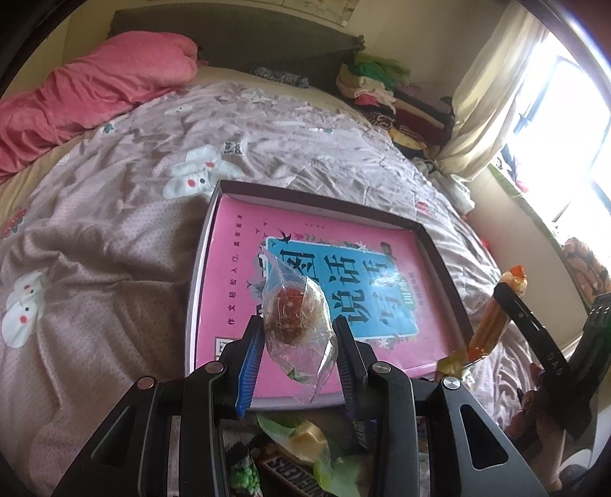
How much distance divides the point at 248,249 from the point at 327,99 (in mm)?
1381

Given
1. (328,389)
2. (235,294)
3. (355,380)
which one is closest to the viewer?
(355,380)

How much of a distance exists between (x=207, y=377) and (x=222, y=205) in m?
0.21

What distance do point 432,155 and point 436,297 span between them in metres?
1.69

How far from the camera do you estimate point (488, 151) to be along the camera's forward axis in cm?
110.1

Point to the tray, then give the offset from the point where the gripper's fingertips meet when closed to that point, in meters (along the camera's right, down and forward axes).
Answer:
(439,266), offset (0.199, -0.028, 0.165)

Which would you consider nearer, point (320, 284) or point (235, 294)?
point (235, 294)

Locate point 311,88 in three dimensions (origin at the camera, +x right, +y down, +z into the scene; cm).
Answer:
(8.3, -128.9, 141.3)

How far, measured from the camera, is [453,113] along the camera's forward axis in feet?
4.43

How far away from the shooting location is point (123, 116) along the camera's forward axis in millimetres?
356

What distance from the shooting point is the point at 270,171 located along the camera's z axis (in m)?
0.35

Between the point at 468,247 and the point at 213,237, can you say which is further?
the point at 468,247

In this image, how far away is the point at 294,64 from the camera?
1358mm

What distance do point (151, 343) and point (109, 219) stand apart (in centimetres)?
12.8

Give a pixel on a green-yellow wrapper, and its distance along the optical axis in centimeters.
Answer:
[305,439], 11.8 centimeters

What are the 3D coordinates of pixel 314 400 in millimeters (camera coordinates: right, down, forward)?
(10, 96, 143)

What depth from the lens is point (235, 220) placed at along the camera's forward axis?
249mm

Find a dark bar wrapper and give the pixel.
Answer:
(298,477)

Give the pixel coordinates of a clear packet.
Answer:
(295, 318)

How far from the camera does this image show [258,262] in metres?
0.23

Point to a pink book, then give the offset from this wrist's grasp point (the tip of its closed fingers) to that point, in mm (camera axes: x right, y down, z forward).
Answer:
(244,236), offset (-59, -61, 111)

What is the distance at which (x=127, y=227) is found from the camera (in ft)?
0.56

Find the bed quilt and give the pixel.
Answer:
[114, 236]
